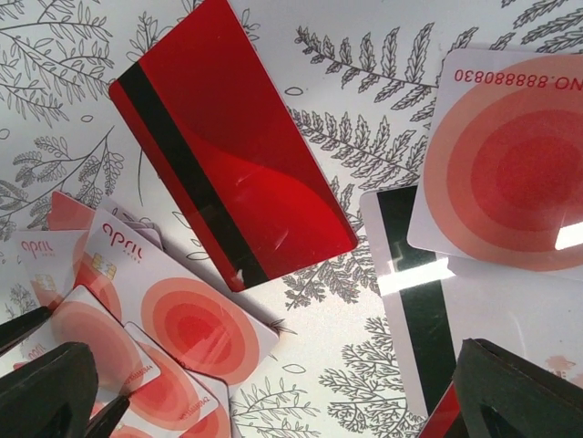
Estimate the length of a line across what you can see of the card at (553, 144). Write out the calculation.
Physical size ≈ 5.4 cm
Edges: (530, 269), (570, 55)
Size in pixels = √((570 − 530)² + (269 − 55)²) = 218 px
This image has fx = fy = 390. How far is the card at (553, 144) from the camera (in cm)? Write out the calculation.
Distance from the camera = focal length × physical size ÷ size in pixels = 390 × 5.4 ÷ 218 = 9.7 cm
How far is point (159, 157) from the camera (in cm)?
13.6
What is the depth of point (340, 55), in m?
0.10
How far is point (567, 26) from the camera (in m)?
0.09
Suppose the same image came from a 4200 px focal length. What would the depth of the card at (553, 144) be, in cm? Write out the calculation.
Distance from the camera = focal length × physical size ÷ size in pixels = 4200 × 5.4 ÷ 218 = 104.0 cm
